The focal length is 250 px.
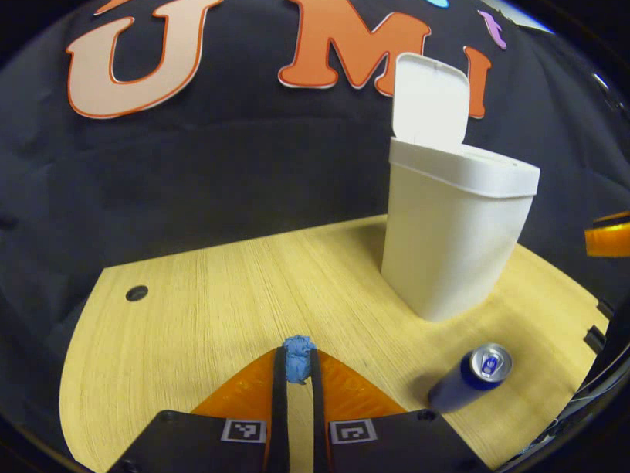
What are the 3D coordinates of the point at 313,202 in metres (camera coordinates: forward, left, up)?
(0.577, 0.004, 0.092)

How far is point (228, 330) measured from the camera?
37.6 cm

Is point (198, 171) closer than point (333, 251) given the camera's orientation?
Yes

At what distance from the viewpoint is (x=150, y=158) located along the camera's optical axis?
14.13 inches

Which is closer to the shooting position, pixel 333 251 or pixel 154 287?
pixel 154 287

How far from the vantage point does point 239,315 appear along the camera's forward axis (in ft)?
1.34

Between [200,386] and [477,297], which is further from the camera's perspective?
[477,297]

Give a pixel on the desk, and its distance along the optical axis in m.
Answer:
(204, 304), 0.423 m

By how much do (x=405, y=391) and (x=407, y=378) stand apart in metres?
0.03

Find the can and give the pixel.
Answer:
(471, 377)

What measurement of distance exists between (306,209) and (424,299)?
0.35 m

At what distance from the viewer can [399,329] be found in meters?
0.38

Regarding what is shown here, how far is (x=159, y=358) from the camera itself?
0.30 meters

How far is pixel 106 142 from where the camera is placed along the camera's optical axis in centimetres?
29.6

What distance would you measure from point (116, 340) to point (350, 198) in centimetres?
63.4

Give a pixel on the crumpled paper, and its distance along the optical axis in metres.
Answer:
[298, 347], 0.134 metres

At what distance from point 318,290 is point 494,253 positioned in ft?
1.11

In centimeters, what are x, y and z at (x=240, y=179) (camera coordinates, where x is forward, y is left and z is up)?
(46.9, 14.8, 13.1)

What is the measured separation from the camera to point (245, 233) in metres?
0.56

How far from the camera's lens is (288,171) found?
499mm
